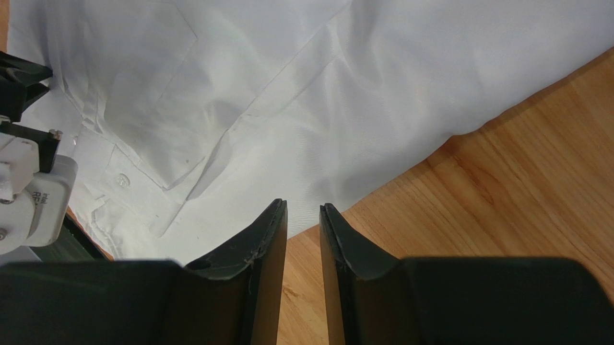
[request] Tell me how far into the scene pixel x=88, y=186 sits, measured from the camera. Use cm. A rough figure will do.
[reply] 27 cm.
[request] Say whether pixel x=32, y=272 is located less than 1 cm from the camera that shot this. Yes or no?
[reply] No.
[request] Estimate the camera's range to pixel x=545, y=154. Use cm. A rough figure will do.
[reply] 13 cm.
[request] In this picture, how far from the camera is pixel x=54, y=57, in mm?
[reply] 243 mm.
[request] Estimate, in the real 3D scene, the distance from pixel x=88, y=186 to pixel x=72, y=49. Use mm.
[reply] 113 mm.
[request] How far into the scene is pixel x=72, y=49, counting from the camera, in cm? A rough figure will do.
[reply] 23 cm.
